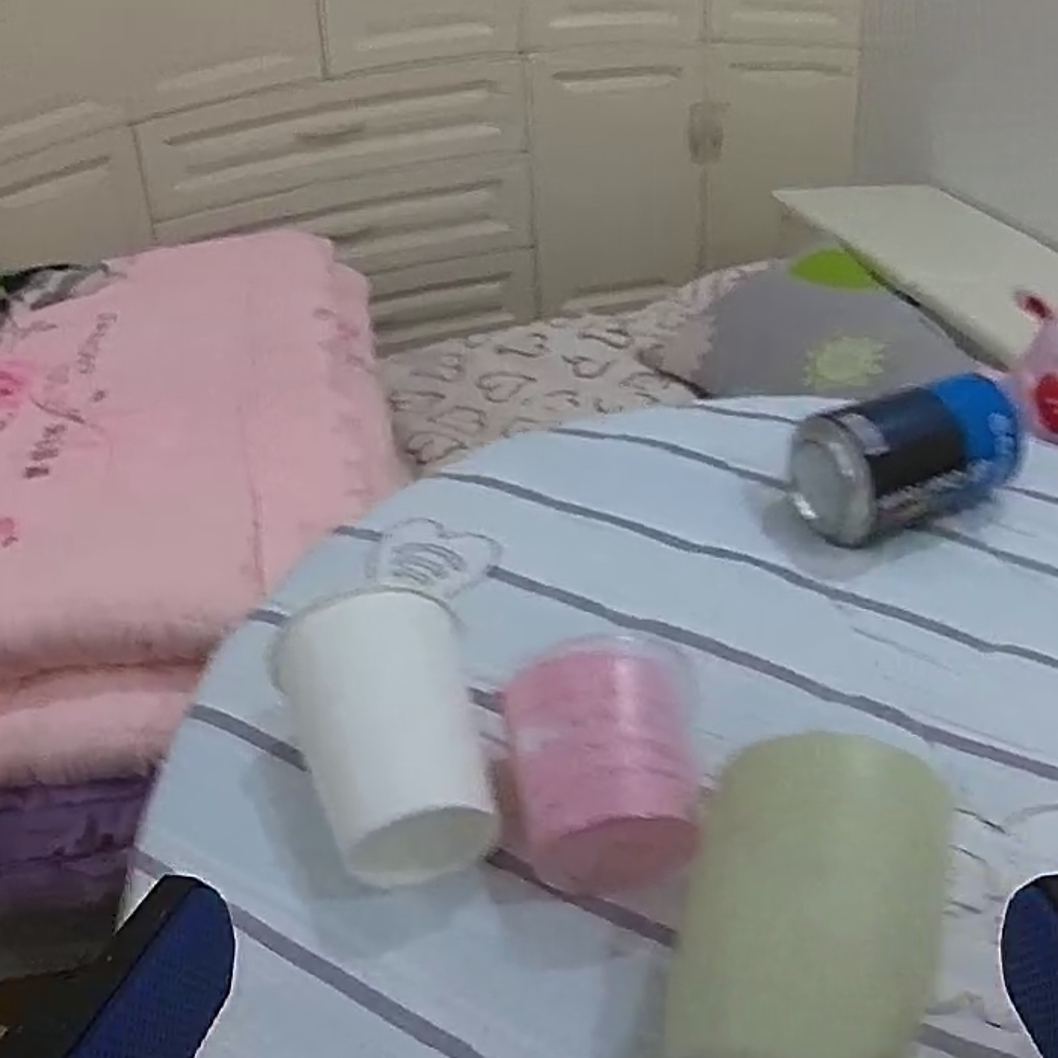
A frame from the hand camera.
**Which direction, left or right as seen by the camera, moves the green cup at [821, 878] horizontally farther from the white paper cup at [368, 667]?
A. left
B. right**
B

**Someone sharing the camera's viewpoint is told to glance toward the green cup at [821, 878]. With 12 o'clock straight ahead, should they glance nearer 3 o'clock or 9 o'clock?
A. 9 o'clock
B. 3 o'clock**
B

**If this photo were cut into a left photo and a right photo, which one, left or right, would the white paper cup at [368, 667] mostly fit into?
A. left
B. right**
A

